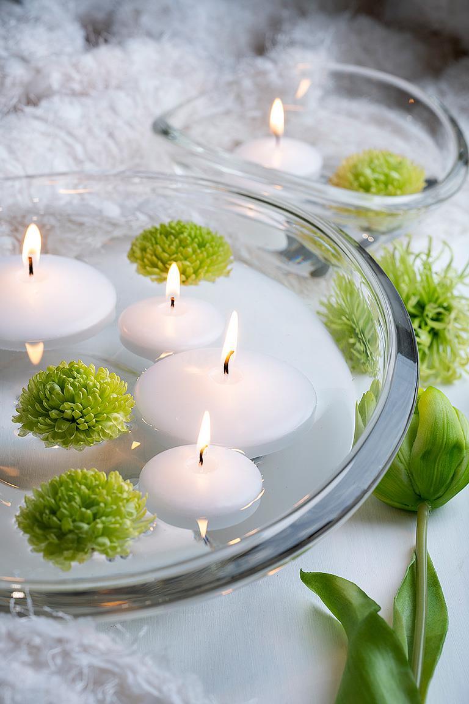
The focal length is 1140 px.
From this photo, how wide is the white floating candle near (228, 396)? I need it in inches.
2.9 inches
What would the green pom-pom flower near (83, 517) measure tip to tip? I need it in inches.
1.8 inches
